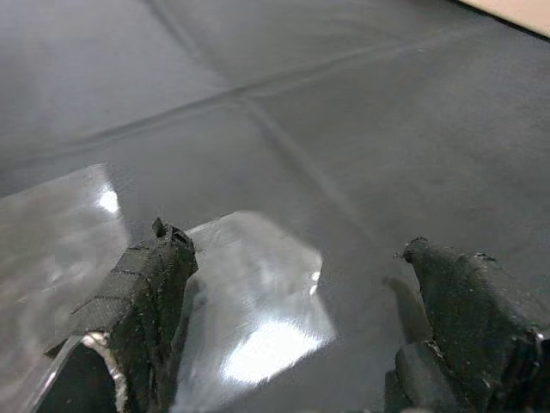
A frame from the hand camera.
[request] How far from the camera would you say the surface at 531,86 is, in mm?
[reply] 225 millimeters.
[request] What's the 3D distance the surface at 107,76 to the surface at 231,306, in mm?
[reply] 185 millimeters.
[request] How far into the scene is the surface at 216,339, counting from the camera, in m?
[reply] 0.116 meters.
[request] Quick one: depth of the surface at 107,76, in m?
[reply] 0.228 meters.
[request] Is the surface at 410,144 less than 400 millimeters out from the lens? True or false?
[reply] True.
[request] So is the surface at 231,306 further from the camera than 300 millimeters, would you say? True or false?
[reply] False.
